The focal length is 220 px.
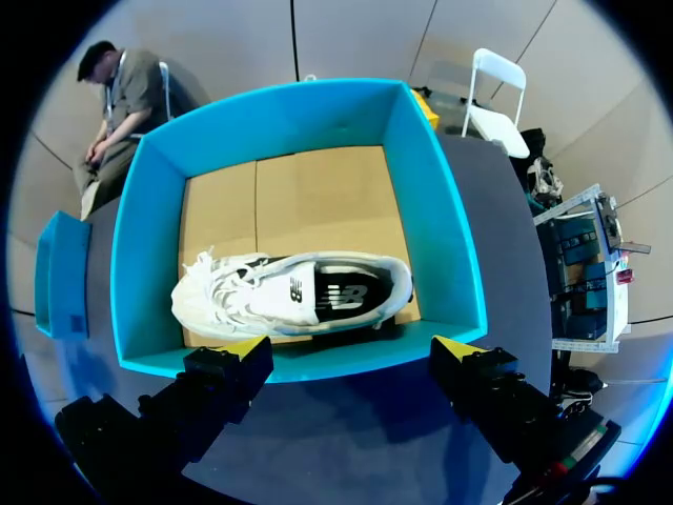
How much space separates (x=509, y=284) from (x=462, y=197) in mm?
176

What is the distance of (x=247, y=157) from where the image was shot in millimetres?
300

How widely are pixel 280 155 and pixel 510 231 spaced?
1.416 ft

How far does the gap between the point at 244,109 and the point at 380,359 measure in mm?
308

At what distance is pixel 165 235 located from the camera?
24.3cm

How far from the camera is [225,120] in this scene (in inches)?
8.40

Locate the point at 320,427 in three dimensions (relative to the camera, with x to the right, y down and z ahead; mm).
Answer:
(-44, 240, 246)

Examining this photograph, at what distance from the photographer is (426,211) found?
0.769 ft

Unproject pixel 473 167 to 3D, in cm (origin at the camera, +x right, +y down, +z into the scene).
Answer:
(23.9, -17.8, 36.0)

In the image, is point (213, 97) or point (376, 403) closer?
point (376, 403)

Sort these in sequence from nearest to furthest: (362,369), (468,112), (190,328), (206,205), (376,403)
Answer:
1. (362,369)
2. (190,328)
3. (376,403)
4. (206,205)
5. (468,112)

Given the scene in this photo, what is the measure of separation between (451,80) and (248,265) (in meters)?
1.985

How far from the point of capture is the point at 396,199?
0.317 meters

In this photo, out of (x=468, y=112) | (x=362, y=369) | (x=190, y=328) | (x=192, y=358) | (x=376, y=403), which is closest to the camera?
(x=192, y=358)

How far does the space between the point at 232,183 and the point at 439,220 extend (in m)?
0.304

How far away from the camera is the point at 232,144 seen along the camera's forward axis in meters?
0.261

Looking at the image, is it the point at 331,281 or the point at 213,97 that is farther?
the point at 213,97

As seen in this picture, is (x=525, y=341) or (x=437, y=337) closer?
(x=437, y=337)

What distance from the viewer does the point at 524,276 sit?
32.2 centimetres

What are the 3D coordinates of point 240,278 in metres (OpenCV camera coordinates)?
(-0.106, 0.019, 0.193)

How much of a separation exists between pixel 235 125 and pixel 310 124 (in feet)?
0.351

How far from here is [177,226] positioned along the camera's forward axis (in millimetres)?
274

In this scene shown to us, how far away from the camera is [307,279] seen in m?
0.181
